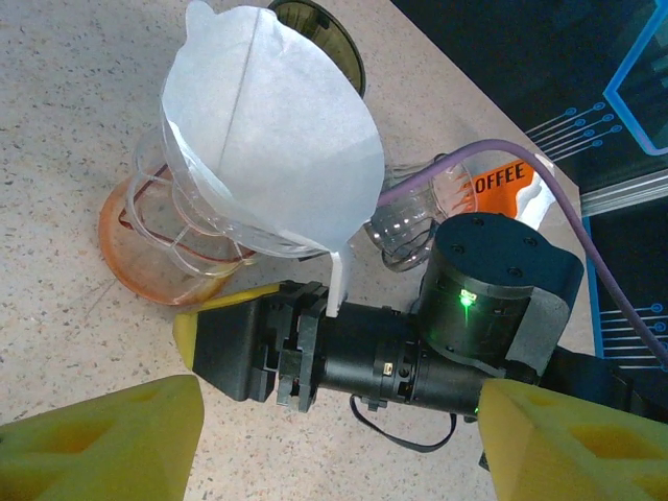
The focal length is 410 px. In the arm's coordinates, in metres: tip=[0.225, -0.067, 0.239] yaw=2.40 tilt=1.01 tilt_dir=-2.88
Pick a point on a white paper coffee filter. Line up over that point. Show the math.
White paper coffee filter: at (271, 135)
Going straight down, the gripper lands at: (111, 386)
Error right in the image ≈ 0.012 m
Error up in the image ≈ 0.107 m
Image right, in the arm's axes = (cos(yaw), sin(yaw)) = (cos(2.40), sin(2.40)) = (-0.737, 0.675)
Image up, in the arm's axes = (-sin(yaw), cos(yaw)) = (-0.675, -0.737)
Move = error right × image right + error up × image up = 0.012 × (-0.737, 0.675) + 0.107 × (-0.675, -0.737) = (-0.081, -0.071) m
Target = tip + move = (0.225, -0.067) + (-0.081, -0.071) = (0.144, -0.138) m
Distance to move = √((-0.081)² + (-0.071)²) = 0.108 m
Already lined up (within 0.02 m)? 0.108 ≥ 0.02, so no
